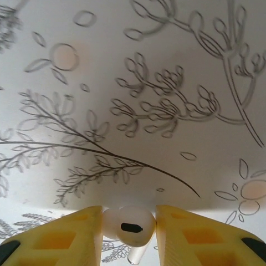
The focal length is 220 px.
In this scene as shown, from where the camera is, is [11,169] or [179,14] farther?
[11,169]

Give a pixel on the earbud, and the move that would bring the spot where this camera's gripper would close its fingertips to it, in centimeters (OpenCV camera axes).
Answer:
(128, 224), offset (-0.1, 0.3, -0.2)

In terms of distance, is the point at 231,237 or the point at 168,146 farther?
the point at 168,146

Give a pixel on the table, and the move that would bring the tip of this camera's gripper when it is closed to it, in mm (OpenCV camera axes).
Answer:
(181,72), offset (18, -56, -19)

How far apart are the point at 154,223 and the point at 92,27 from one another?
0.263ft

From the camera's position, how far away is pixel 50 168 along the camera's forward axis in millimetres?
89

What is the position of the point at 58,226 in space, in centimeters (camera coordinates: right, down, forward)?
(-2.5, 3.1, 7.2)

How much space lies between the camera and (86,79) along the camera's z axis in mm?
74

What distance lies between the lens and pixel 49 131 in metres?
0.082

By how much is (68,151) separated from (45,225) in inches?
1.10

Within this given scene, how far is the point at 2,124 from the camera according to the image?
0.265 feet

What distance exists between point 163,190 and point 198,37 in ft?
0.202

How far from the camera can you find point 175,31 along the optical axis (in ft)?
0.225

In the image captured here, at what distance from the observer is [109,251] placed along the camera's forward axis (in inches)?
4.33

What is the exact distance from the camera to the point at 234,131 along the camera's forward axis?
3.28 inches

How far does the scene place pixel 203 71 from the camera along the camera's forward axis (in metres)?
0.074

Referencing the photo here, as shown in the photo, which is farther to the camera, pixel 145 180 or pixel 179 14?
pixel 145 180

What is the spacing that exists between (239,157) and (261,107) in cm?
2.1

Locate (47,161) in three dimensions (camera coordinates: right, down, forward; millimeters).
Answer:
(-35, 11, 88)
